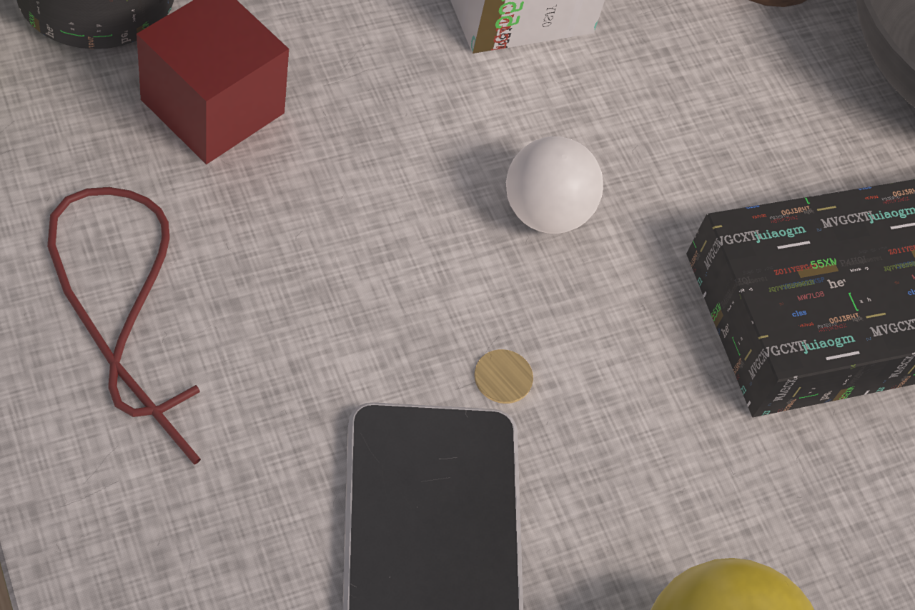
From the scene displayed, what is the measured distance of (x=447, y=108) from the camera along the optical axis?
715 millimetres

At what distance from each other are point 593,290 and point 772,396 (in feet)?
0.302

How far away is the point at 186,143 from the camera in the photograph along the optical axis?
682 mm

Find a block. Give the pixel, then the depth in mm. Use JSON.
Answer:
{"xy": [212, 74], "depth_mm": 648}

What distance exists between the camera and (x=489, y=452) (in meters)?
0.619

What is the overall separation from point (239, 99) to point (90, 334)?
120 millimetres

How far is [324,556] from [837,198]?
0.905 feet

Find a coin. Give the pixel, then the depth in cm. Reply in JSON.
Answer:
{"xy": [503, 376], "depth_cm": 64.5}

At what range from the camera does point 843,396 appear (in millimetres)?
661

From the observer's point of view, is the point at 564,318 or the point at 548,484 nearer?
the point at 548,484

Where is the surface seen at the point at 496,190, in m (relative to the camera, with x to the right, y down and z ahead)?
(0.018, -0.052, 0.695)

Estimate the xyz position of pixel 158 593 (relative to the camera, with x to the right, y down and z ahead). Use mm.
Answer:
(-113, 110, 579)

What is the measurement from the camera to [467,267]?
672mm

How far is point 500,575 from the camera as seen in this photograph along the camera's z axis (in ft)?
1.947

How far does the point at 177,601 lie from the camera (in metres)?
0.579

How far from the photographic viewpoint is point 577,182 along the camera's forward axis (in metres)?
0.655

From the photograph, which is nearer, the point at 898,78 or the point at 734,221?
the point at 734,221

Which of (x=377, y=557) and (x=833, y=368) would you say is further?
(x=833, y=368)

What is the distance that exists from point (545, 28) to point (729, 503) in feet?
0.814
